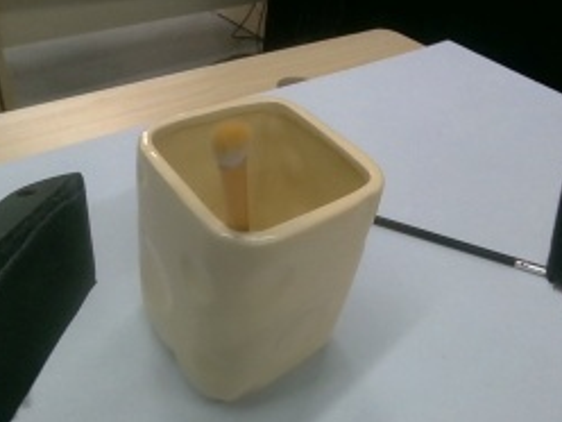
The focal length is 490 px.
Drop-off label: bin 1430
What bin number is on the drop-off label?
The drop-off label says bin 1430.
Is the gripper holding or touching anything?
No, the gripper doesn't appear to be holding or touching anything.
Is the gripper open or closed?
It is open.
how wide the cup at (254, 250) is? Use meters. Digits only.
0.10
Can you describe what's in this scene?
A cream-coloured, rounded-square ceramic cup stands on a pale blue-white surface, with a short orange pencil-like item inside it. A thin black stick with a silver band, like a pencil or brush, lies behind it, and dark gripper fingers show at the left and right edges. A light wooden tabletop is visible in the background.
